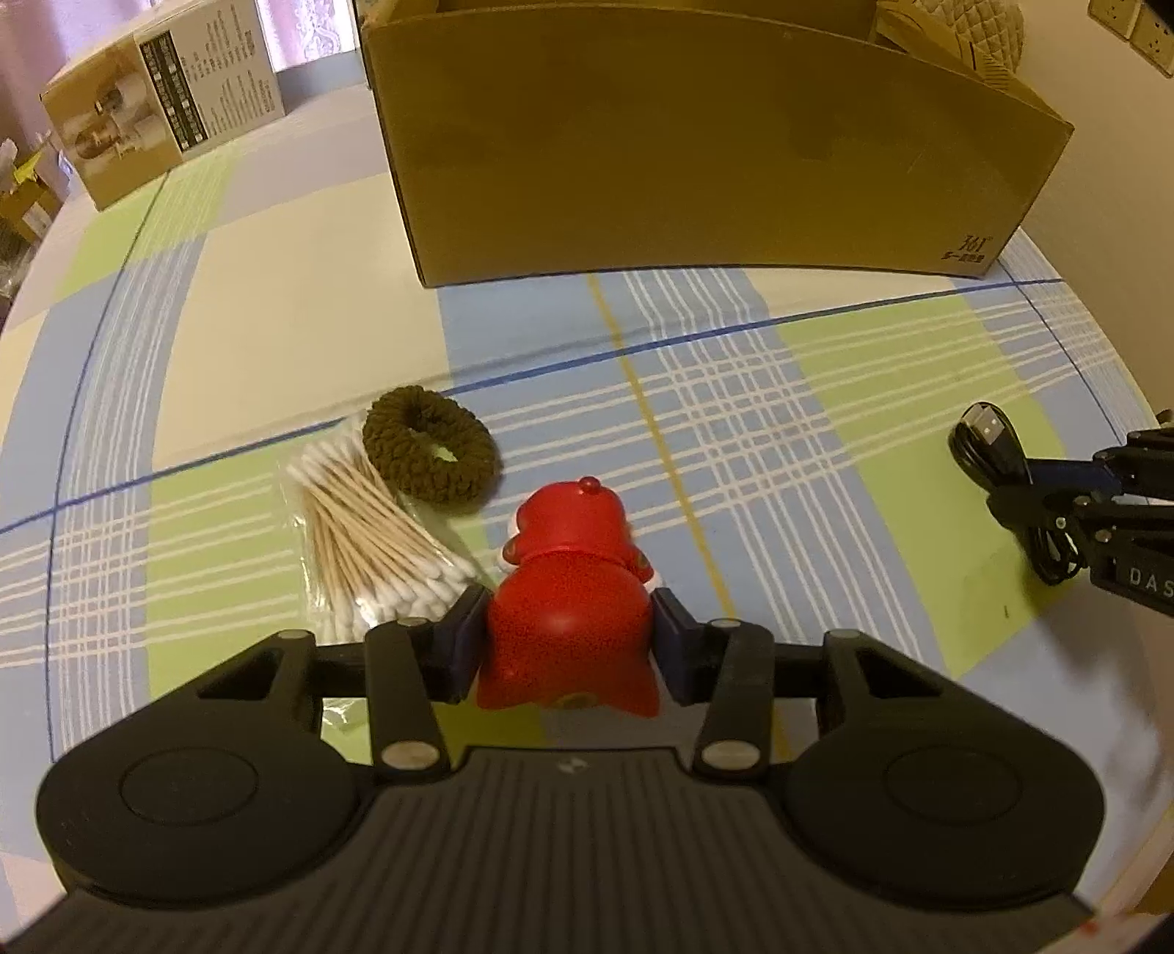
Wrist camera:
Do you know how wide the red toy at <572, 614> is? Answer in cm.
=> Edge to edge, the red toy at <572, 614> spans 3.6 cm.
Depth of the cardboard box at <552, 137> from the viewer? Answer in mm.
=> The cardboard box at <552, 137> is at a depth of 171 mm.
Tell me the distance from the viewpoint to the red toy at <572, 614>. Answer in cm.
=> Seen from the camera, the red toy at <572, 614> lies at a depth of 12.0 cm.
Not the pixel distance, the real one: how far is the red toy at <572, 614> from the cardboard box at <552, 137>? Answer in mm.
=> The cardboard box at <552, 137> lies at a distance from the red toy at <572, 614> of about 159 mm.
